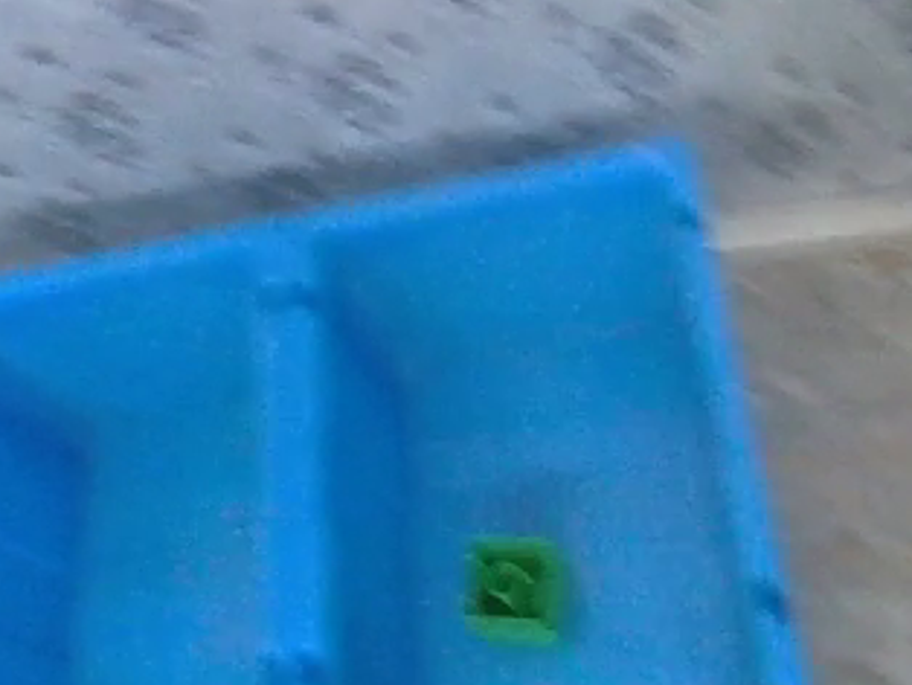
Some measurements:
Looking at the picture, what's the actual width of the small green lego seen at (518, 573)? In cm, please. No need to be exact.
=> 4 cm or so.
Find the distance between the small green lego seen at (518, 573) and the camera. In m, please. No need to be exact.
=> I'd say 0.42 m.
